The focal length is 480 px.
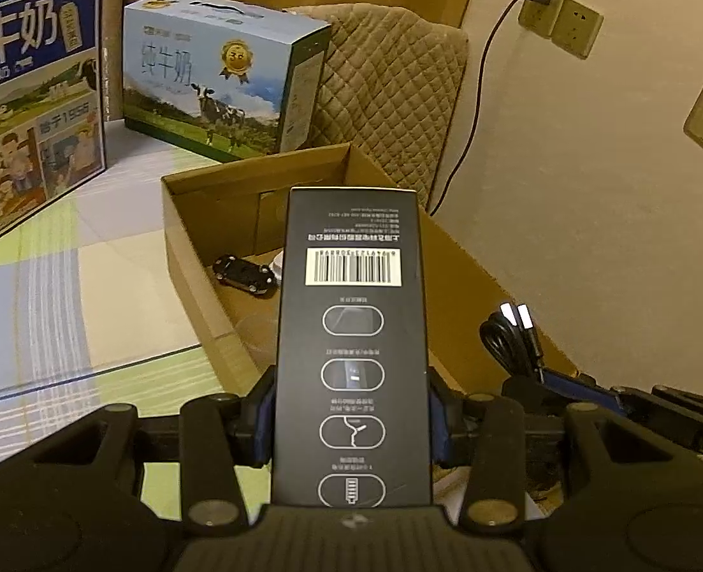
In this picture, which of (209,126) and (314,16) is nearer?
(209,126)

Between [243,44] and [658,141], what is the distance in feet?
2.054

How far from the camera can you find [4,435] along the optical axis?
320 millimetres

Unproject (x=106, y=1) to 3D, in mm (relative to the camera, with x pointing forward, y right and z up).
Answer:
(1064, -716, 813)

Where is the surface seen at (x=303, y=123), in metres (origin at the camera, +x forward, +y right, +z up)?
(0.650, -0.070, 0.231)

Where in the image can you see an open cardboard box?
(188, 240)

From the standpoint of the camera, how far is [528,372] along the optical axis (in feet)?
0.745

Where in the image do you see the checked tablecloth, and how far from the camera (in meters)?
(16, 317), 0.400 meters

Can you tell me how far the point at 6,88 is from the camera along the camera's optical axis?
0.367 m

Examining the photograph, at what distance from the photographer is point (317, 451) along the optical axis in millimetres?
115

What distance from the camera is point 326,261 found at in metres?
0.139

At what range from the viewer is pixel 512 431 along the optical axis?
0.283ft

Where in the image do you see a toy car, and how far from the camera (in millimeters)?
[246,275], 486 millimeters

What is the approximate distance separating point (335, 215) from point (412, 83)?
0.807m

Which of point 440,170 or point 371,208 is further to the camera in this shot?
point 440,170

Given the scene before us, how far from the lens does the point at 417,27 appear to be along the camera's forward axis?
78.3 cm

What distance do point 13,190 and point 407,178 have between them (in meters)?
0.770

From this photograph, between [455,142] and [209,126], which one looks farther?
[455,142]

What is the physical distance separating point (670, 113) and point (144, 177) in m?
0.780

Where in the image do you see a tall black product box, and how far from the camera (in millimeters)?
[352, 342], 129 millimeters

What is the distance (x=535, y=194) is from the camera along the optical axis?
0.856 m
